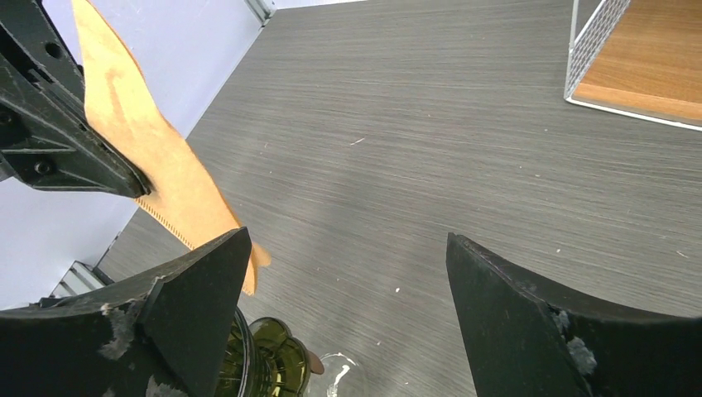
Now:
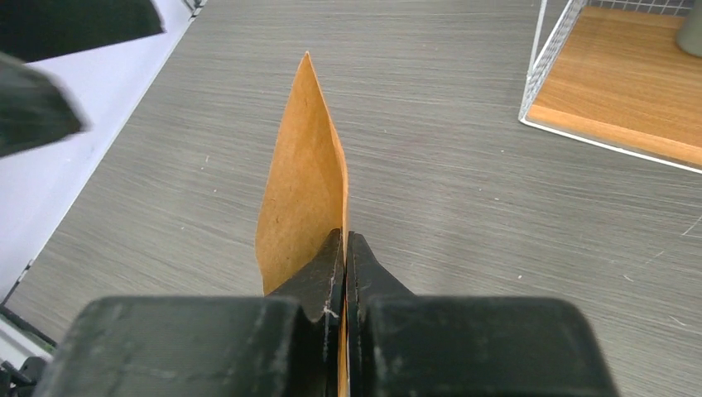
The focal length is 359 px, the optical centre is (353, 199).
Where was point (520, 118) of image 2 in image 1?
[566, 98]
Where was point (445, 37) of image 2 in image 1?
[493, 27]
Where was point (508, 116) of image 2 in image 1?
[554, 96]
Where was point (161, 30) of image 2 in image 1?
moved
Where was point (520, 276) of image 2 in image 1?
[558, 250]
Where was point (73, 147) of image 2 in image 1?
hidden
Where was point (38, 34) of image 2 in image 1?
moved
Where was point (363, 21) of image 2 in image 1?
[413, 18]
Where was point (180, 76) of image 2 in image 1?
[248, 76]
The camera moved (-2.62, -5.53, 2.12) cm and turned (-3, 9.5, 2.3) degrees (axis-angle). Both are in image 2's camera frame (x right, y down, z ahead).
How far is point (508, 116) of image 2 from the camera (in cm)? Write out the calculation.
Match in image 1: (554, 96)
Lens distortion: small
Corrected for the turn = (554, 96) rotated by (3, -9.5, -2.3) degrees = (480, 77)
Shift in y = 77 - 116 = -39 px
Pixels from centre = 77 - 199 = -122 px
Depth = (focal length × move down - pixels from centre × move ahead) / shift = (359 × (-5.53) - (-122) × 2.12) / (-39) = (-1985.27 - (-258.64)) / (-39) = -1726.63 / (-39) = 44.3 cm
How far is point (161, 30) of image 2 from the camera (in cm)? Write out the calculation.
Match in image 1: it moved, so can't triangulate
Depth by eye ≈ 15.3 cm
